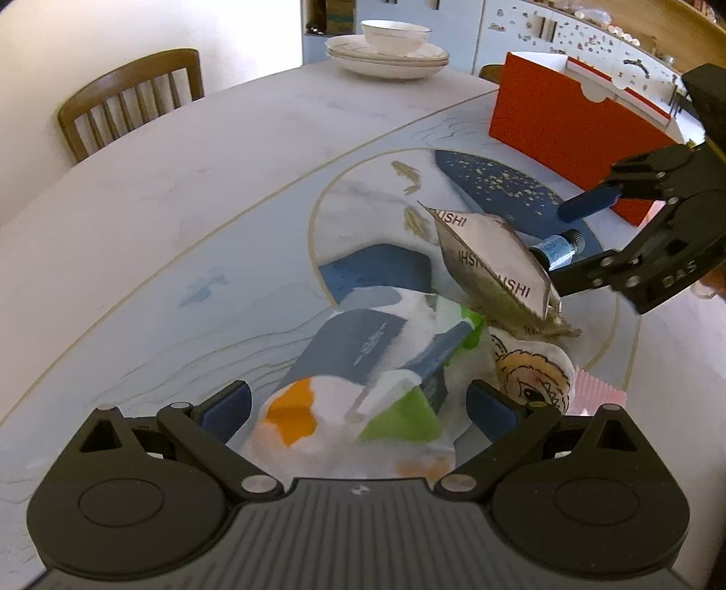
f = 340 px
From where the picture was taken, the silver foil snack packet @ (490, 263) is about 147 mm away.
The marble table @ (190, 191) appears at a camera distance of 262 mm.
The soft tissue pack @ (363, 363) sits 111 mm from the camera.
In the comparison between the surface at (600, 499) and the surface at (613, 208), the closer to the camera is the surface at (600, 499).
The distance between the camera and the surface at (446, 336) comes out to 122 mm.
The surface at (229, 100) is at a depth of 389 mm.
